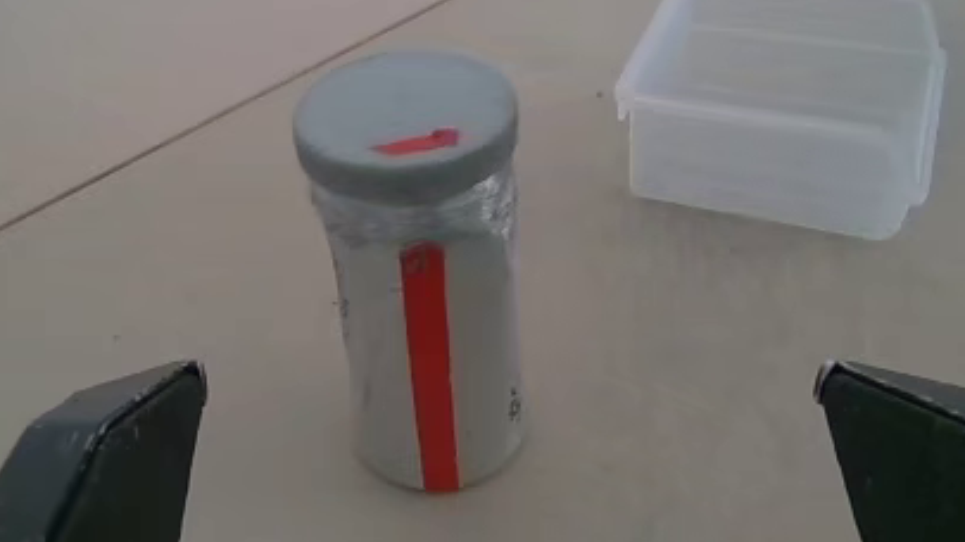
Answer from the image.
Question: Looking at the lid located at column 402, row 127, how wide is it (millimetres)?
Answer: 46mm.

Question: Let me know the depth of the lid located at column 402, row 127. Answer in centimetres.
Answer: 19.8cm.

